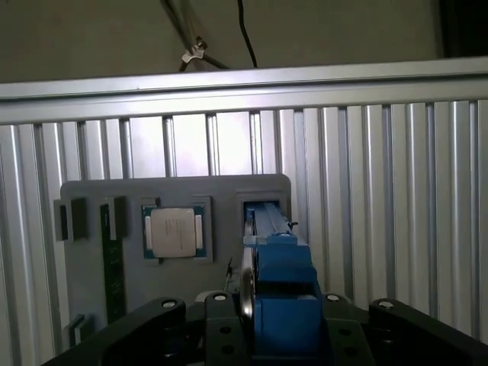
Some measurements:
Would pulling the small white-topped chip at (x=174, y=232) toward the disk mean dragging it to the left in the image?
No.

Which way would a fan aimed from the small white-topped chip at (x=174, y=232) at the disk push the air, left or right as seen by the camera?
Right.

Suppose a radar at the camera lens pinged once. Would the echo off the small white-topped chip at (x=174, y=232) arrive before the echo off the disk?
No.

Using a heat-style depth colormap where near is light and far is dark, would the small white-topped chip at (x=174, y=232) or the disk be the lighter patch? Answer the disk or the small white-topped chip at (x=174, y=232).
The disk.

